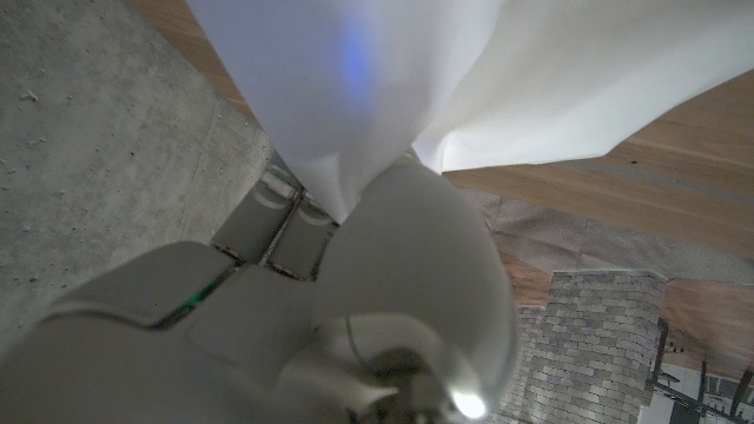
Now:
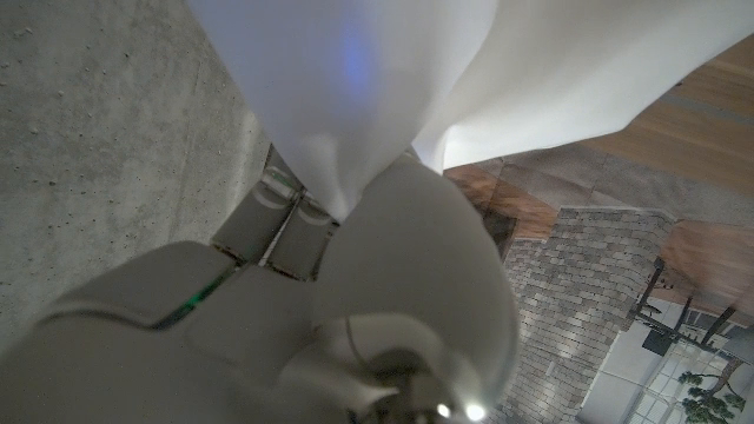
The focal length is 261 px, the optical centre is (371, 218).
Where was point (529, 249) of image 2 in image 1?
[529, 317]
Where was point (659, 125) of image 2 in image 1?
[628, 194]
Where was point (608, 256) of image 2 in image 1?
[610, 320]
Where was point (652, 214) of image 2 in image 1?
[642, 275]
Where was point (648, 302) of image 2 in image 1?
[663, 369]
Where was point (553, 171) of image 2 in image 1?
[539, 236]
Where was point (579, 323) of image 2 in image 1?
[596, 399]
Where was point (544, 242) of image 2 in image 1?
[543, 308]
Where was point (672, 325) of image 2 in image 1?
[694, 395]
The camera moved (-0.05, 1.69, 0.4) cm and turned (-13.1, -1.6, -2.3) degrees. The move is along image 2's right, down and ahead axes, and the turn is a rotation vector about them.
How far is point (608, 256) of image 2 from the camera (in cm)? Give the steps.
In image 1: (610, 320)
Lens distortion: small, but non-square pixels can throw off triangulation
Estimated depth ≈ 65.4 cm
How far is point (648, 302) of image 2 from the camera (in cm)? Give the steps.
In image 1: (663, 369)
Lens distortion: small, but non-square pixels can throw off triangulation
Estimated depth ≈ 67.0 cm
